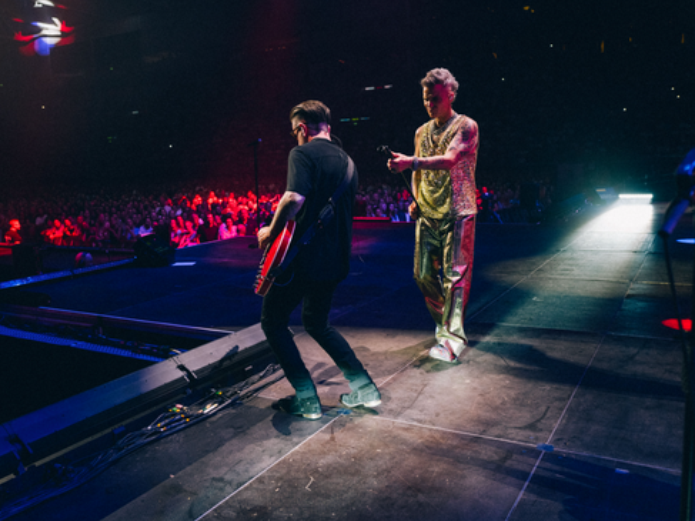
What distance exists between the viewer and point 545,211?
10.6 meters

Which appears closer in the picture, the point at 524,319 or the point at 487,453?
the point at 487,453

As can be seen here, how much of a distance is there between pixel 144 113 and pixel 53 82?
5097mm

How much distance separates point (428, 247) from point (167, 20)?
19.9 meters

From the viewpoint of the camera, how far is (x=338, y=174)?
96.2 inches

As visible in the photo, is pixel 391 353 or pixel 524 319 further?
pixel 524 319

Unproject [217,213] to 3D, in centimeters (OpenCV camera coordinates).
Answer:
(-296, -107, 1214)

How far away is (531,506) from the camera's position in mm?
1877

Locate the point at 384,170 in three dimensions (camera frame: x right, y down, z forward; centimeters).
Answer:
(125, -307, 1843)

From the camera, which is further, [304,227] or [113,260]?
[113,260]

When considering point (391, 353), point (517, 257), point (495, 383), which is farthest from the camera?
point (517, 257)

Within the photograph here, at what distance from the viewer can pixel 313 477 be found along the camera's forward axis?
2079 mm

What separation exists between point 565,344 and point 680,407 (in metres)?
0.99

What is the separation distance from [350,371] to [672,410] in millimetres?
1470

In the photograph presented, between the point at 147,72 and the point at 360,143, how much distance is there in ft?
33.3

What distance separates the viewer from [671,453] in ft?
7.11

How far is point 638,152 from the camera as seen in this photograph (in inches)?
625

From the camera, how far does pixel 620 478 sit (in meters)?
2.02

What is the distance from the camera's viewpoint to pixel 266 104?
821 inches

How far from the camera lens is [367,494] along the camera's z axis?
196cm

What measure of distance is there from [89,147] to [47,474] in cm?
2516

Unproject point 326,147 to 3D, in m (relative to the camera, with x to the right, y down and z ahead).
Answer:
(-0.10, -0.51, 2.42)

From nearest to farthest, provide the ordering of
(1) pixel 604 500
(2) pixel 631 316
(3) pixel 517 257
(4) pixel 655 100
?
(1) pixel 604 500 < (2) pixel 631 316 < (3) pixel 517 257 < (4) pixel 655 100
